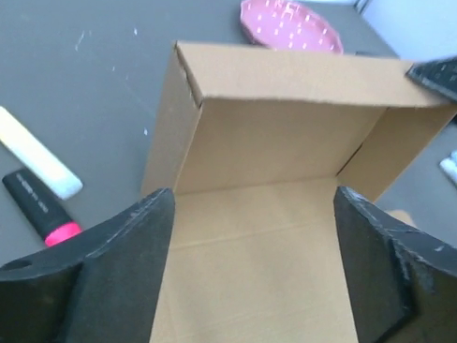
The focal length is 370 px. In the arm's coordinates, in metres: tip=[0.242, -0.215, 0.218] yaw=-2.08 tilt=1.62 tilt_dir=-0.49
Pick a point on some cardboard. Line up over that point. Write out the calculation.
Cardboard: at (262, 129)
Where the gripper would land: (164, 338)
Offset right in the image ≈ 0.046 m
Offset up in the image ≈ 0.156 m
Image right, in the arm's axes = (cos(yaw), sin(yaw)) = (cos(-2.08), sin(-2.08)) = (-0.487, -0.873)
Image up, in the arm's axes = (-sin(yaw), cos(yaw)) = (0.873, -0.487)
Move = offset right × image right + offset up × image up = 0.046 × (-0.487, -0.873) + 0.156 × (0.873, -0.487) = (0.114, -0.116) m
Goal = tip + move = (0.242, -0.215) + (0.114, -0.116) = (0.356, -0.331) m
Distance to move = √(0.114² + (-0.116)²) = 0.163 m
Lined up already (within 0.02 m)? 0.163 ≥ 0.02, so no
